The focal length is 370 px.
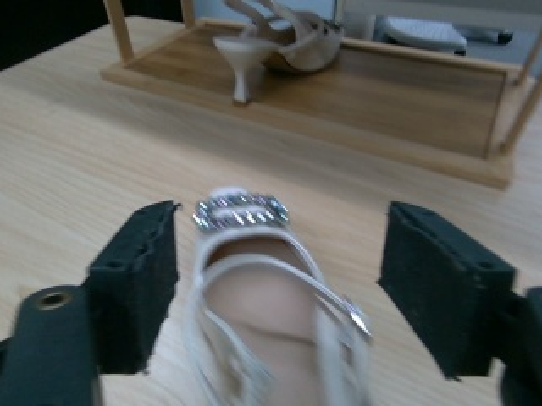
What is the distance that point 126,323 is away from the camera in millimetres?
68

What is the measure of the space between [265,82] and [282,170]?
15.9 cm

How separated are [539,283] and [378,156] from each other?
0.151 meters

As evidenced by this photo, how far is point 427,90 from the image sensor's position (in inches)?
16.18

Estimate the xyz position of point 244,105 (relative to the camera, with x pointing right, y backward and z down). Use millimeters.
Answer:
(-28, -384, -102)

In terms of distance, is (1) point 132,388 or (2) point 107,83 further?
(2) point 107,83

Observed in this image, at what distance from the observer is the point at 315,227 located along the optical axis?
0.274 meters

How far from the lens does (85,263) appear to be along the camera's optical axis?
0.823 ft

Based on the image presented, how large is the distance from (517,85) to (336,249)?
0.304m

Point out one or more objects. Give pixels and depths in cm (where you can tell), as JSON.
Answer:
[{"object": "three-tier rack", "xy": [434, 110], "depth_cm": 38.0}, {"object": "sandal", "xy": [263, 296]}]

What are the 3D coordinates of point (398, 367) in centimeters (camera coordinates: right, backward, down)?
(6.8, -20.1, 8.9)

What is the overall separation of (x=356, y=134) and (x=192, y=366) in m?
0.245

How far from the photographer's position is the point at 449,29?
1.827 m

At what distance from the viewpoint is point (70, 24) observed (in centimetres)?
97.1

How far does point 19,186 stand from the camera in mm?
312

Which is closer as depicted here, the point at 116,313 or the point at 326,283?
the point at 116,313

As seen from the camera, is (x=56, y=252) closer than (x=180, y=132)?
Yes

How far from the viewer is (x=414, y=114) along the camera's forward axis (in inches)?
14.79
